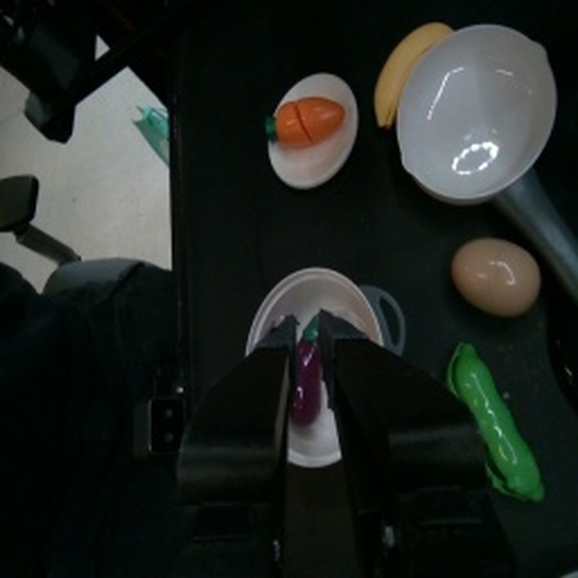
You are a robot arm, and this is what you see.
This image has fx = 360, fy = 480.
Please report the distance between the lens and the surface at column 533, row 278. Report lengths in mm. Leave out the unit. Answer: 273
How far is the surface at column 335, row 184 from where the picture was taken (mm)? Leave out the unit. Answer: 397
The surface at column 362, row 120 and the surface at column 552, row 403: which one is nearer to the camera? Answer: surface at column 552, row 403
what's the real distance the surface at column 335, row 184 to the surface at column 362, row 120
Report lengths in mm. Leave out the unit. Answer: 64
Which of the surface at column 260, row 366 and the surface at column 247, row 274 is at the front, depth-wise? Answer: surface at column 260, row 366
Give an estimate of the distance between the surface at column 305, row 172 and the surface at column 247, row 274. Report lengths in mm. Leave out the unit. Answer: 111
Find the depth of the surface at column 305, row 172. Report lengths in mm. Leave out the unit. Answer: 408
